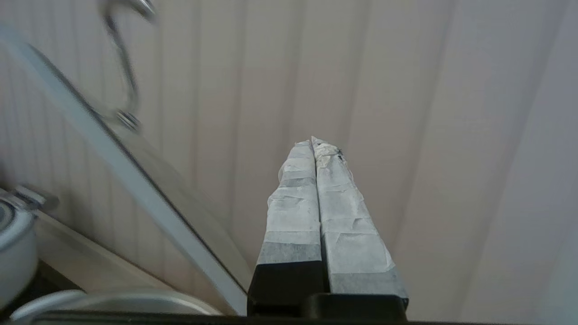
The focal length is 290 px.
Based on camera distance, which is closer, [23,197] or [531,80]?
[531,80]

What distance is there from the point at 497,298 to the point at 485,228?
0.250ft

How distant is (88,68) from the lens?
508 mm

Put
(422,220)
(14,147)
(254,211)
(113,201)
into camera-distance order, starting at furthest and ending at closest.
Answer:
(14,147) > (113,201) > (254,211) > (422,220)

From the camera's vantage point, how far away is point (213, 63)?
38.4 centimetres

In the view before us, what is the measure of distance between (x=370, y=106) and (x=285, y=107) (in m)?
0.100

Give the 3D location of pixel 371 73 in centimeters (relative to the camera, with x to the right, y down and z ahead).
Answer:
(8.4, -9.3, 29.9)

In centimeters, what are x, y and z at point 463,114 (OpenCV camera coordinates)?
(16.3, -4.6, 27.2)

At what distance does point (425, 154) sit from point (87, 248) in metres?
0.702

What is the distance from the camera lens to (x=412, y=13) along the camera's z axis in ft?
0.892

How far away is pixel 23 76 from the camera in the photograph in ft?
2.079

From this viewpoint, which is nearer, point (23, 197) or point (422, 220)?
point (422, 220)

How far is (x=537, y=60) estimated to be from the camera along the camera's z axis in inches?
9.48

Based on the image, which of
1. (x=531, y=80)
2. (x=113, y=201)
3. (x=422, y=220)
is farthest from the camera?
(x=113, y=201)

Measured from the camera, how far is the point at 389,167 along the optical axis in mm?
311

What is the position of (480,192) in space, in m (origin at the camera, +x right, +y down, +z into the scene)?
(0.184, 0.028, 0.280)

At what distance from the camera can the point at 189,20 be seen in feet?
1.261

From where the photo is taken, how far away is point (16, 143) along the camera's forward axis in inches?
28.06

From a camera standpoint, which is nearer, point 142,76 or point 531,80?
point 531,80

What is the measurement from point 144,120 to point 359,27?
0.362m

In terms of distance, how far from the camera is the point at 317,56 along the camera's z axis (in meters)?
0.320

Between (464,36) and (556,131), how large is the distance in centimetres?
11.2

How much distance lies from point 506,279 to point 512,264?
1.8cm
